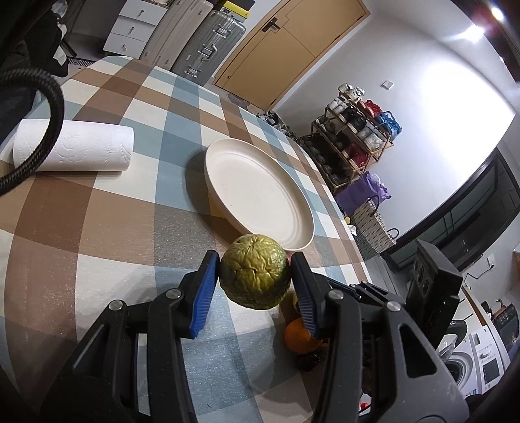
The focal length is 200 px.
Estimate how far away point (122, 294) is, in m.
0.10
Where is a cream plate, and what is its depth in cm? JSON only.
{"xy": [227, 156], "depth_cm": 26.9}
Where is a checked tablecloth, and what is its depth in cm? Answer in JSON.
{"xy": [107, 211], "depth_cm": 12.6}
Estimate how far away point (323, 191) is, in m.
0.51
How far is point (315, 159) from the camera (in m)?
1.68
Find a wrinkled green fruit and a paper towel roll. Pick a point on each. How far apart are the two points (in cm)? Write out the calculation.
Wrinkled green fruit: pixel (255, 272), depth ≈ 9.8 cm
Paper towel roll: pixel (88, 150), depth ≈ 10.1 cm
Difference in the image plane ≈ 14.0 cm
Depth difference = 10.1 - 9.8 = 0.3 cm
Straight-line distance = √(difference in the image plane² + depth difference²) = √(14.0² + 0.3²) = 14.0 cm
